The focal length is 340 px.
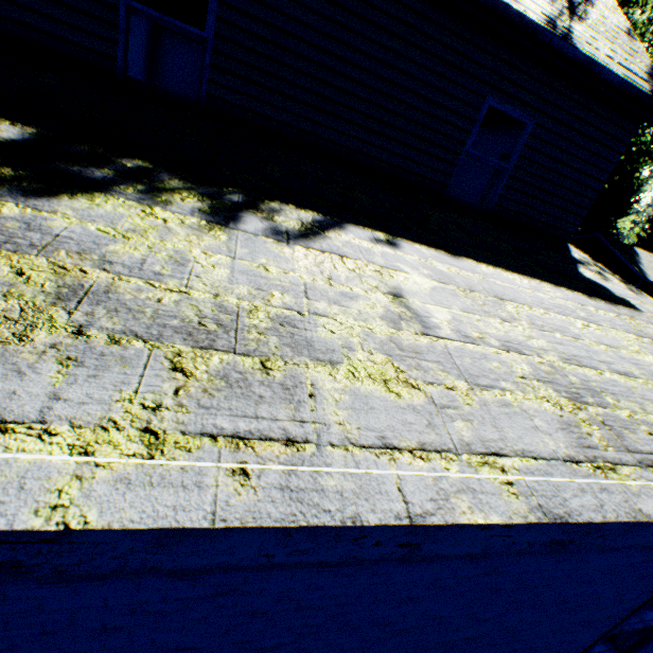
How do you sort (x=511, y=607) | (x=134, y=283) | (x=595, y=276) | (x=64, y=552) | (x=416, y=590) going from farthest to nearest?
(x=595, y=276) > (x=511, y=607) > (x=416, y=590) > (x=134, y=283) > (x=64, y=552)

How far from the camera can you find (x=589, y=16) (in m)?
6.03

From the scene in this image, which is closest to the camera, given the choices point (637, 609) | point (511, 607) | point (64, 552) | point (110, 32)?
point (64, 552)

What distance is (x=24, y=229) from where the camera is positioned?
4.82 feet

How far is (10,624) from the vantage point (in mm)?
1109

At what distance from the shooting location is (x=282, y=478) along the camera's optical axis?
39.5 inches

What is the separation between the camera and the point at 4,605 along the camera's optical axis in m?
1.06

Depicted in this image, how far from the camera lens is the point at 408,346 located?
1807mm

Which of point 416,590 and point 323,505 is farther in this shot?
point 416,590

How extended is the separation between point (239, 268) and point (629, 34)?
9763 millimetres

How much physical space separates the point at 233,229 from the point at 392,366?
4.36 feet

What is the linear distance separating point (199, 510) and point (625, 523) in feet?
6.44

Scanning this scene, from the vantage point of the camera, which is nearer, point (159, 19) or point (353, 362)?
point (353, 362)

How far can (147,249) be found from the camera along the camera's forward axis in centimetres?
167

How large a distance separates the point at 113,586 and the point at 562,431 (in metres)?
1.99

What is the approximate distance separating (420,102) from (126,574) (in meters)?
6.17

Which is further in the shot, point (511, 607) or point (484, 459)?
point (511, 607)

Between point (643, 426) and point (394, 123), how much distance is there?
195 inches

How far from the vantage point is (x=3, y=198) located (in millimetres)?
1586

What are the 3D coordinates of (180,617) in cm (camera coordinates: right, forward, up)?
(-56, 130, -111)

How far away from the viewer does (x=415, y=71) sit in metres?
4.93

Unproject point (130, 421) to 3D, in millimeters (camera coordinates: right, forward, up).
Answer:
(-564, 981, -274)

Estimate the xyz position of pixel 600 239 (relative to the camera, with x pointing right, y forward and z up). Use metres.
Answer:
(24.50, 30.20, 7.81)
